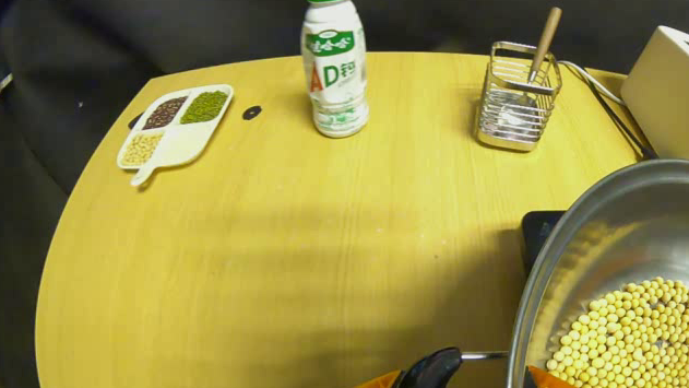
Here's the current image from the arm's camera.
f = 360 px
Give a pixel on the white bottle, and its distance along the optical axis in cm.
x=334, y=71, 34 centimeters
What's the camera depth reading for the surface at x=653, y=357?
Around 13 centimeters
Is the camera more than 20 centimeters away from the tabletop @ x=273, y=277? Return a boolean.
True
